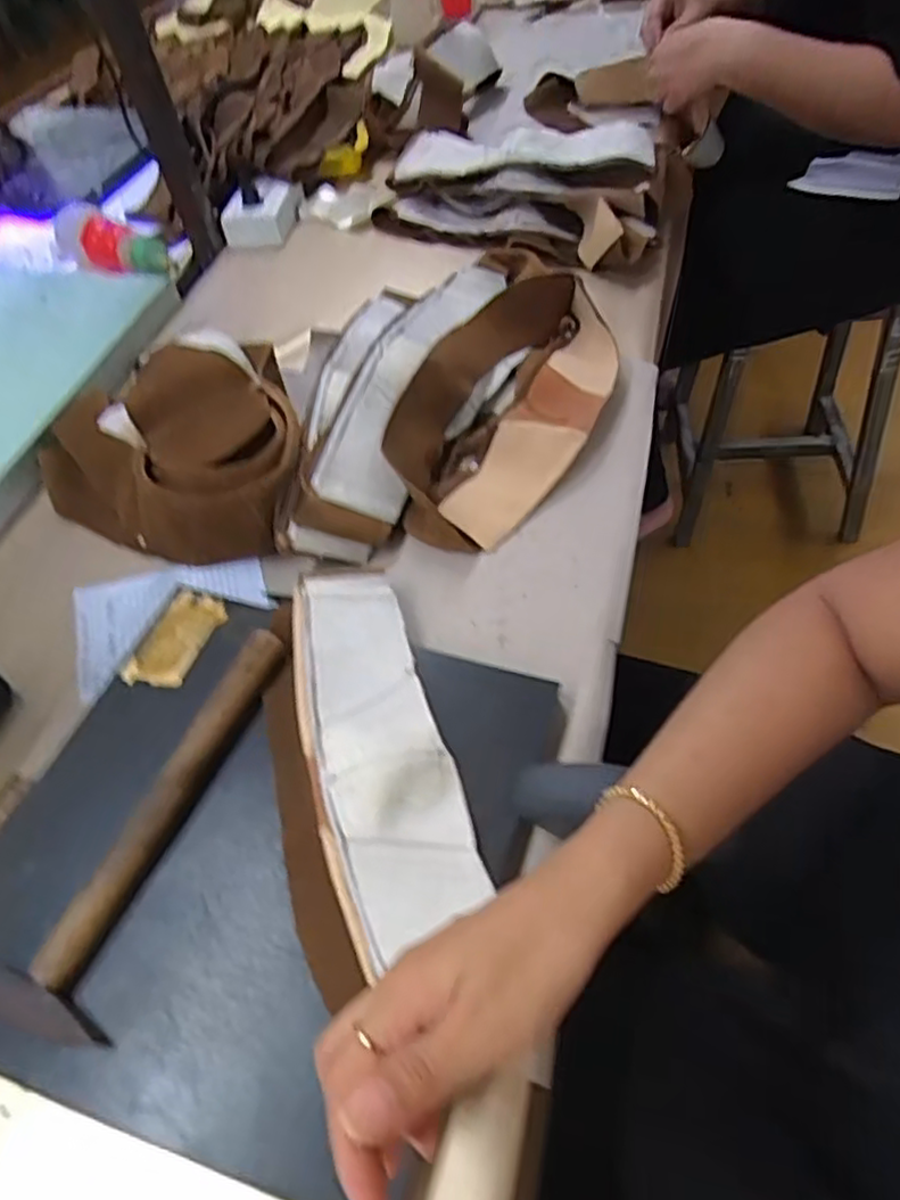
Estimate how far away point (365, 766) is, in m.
0.462
